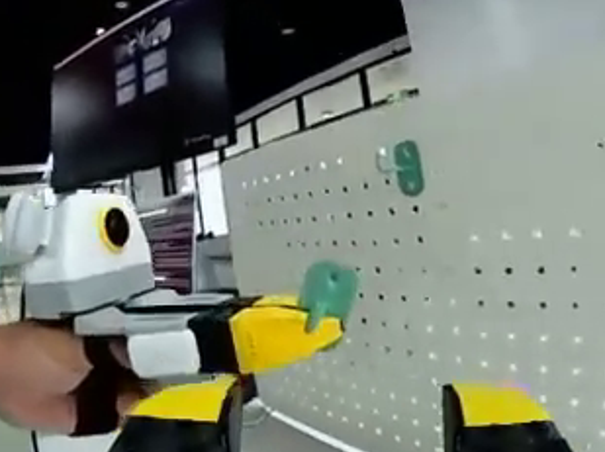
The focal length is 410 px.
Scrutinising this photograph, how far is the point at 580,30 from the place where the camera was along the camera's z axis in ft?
6.573

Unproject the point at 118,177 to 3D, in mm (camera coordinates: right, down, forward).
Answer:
(-406, -100, 844)

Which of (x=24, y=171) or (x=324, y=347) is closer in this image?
(x=324, y=347)

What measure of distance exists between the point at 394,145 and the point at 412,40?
294.4cm

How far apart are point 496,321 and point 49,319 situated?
0.300 meters

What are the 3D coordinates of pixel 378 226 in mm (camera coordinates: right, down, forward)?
(68, 0, 364)

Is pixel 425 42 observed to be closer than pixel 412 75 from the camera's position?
Yes

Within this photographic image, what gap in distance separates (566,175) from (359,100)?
4.066 m

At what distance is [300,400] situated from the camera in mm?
507

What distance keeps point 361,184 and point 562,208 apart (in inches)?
7.27

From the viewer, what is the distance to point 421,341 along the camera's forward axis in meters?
0.343

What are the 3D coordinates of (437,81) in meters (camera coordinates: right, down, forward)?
(0.970, -1.042, 2.750)

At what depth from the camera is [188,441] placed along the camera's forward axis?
7.5 centimetres

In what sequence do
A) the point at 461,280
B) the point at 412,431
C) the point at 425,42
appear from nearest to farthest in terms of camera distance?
the point at 461,280
the point at 412,431
the point at 425,42

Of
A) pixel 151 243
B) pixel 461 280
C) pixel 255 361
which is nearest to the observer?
pixel 255 361

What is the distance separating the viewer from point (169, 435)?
0.253ft

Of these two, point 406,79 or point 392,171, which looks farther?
point 406,79

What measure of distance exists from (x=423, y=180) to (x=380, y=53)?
375.8cm

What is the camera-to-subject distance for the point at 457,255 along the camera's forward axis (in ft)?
1.005

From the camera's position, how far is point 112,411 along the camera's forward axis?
0.729ft

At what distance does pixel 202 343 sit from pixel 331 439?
1.211 feet

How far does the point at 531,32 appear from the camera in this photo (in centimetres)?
227.5

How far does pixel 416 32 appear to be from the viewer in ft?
9.203
